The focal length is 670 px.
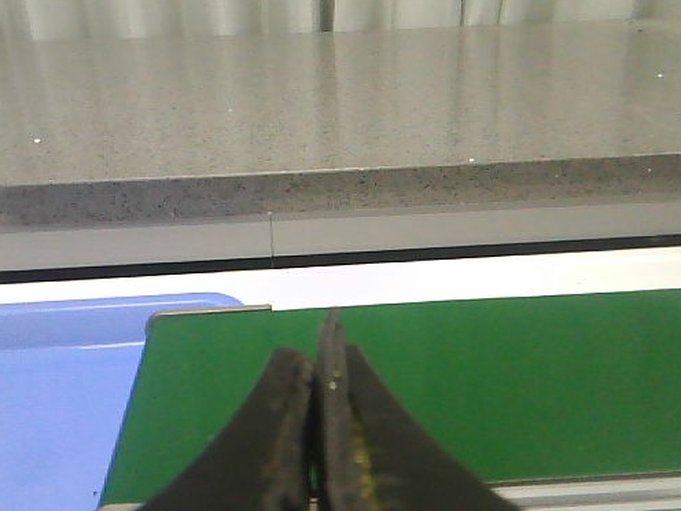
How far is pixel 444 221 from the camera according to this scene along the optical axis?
2.028 ft

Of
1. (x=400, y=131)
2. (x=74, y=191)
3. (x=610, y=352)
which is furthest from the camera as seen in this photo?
(x=400, y=131)

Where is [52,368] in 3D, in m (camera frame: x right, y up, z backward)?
(-0.207, -0.081, -0.484)

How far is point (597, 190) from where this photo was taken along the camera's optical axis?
0.616m

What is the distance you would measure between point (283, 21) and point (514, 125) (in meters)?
0.545

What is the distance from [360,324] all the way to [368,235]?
0.209 m

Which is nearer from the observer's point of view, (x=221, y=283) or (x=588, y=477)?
(x=588, y=477)

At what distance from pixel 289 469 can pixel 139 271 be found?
562 millimetres

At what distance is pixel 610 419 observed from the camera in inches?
13.66

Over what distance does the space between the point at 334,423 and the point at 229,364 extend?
0.999 ft

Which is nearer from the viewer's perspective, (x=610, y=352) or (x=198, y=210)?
(x=610, y=352)

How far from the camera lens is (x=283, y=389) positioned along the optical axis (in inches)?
3.75

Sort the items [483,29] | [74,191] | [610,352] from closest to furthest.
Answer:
[610,352]
[74,191]
[483,29]

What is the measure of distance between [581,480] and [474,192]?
1.080ft

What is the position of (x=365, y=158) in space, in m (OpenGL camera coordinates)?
(0.023, 0.086, -0.601)

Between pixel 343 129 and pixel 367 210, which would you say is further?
pixel 343 129

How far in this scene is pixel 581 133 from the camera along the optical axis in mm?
656

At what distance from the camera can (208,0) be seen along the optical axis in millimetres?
1058

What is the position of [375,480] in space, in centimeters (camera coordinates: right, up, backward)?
(0.4, -2.3, -7.2)

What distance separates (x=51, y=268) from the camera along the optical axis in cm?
59.5

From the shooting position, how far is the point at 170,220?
1.920 feet

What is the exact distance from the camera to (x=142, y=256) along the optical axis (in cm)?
60.0

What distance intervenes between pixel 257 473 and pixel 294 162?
0.533 meters
